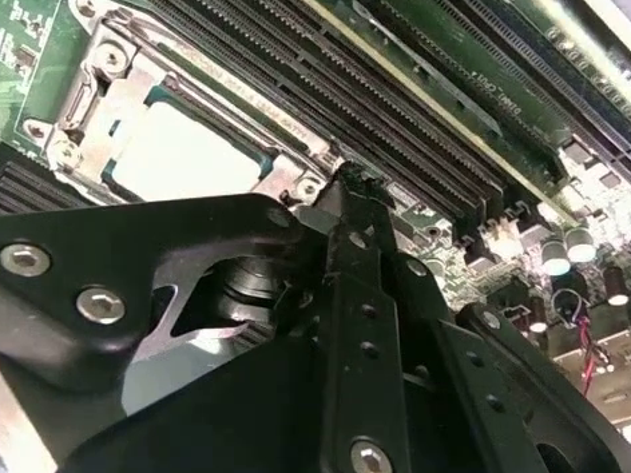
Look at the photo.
Comparing how far the spot at pixel (x=391, y=448) and the spot at pixel (x=19, y=111) are from the camera, the farther is the spot at pixel (x=19, y=111).
Comparing how far the spot at pixel (x=135, y=243) and the spot at pixel (x=511, y=293) are from the camera, the farther is the spot at pixel (x=511, y=293).
Comparing how far the spot at pixel (x=20, y=166) and the spot at pixel (x=251, y=458) are from the camera, the farther is the spot at pixel (x=20, y=166).
Looking through the camera, the spot at pixel (x=336, y=36) is about 13.4 cm away.
The actual distance between the spot at pixel (x=511, y=293) and the spot at pixel (x=19, y=111) is close to 18.1 cm.
The actual distance between the spot at pixel (x=336, y=36) and the spot at pixel (x=20, y=166) is close to 12.8 cm.
